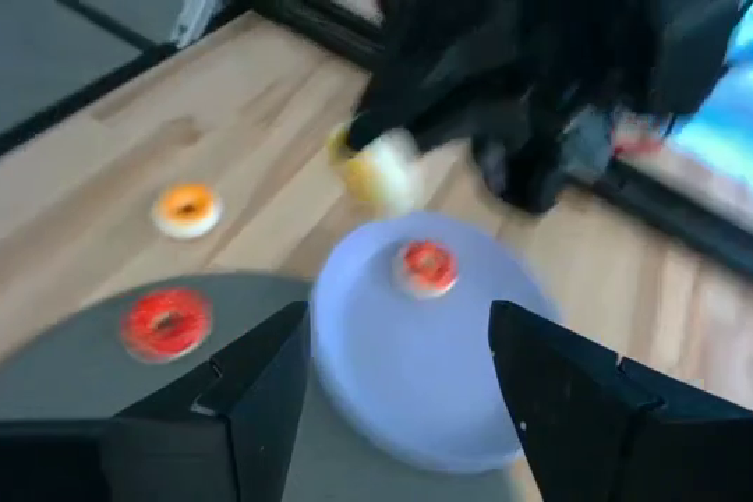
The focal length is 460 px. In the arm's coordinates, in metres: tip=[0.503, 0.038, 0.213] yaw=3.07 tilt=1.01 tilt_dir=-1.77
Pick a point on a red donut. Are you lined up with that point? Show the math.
Red donut: pixel (426, 265)
Spot straight below the gripper: (316, 483)
Offset right in the image: about 0.075 m
Offset up in the image: about 0.157 m
Image right, in the arm's axes = (cos(yaw), sin(yaw)) = (cos(3.07), sin(3.07)) = (-0.997, 0.072)
Image up, in the arm's axes = (-sin(yaw), cos(yaw)) = (-0.072, -0.997)
Move = offset right * image right + offset up * image up = 0.075 * (-0.997, 0.072) + 0.157 * (-0.072, -0.997) = (-0.086, -0.151) m
New position = tip + move = (0.503, 0.038) + (-0.086, -0.151) = (0.417, -0.113) m
Distance to move = sqrt((-0.086)^2 + (-0.151)^2) = 0.174 m
Lined up (within 0.02 m)? 0.174 >= 0.02, so no
